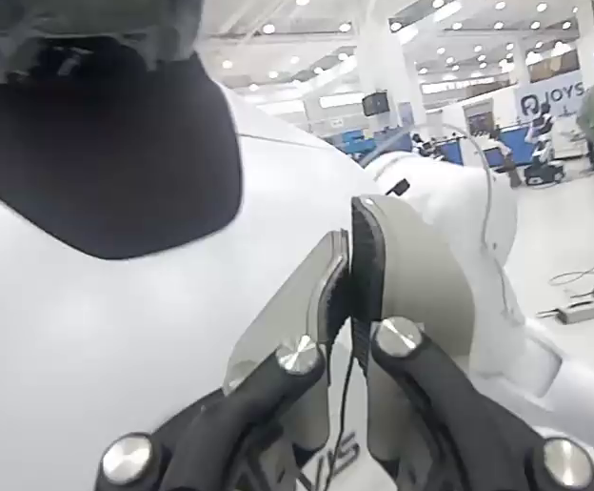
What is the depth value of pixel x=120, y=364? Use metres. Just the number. 0.175
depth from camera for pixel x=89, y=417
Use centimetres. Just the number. 16.9
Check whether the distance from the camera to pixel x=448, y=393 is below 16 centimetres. yep
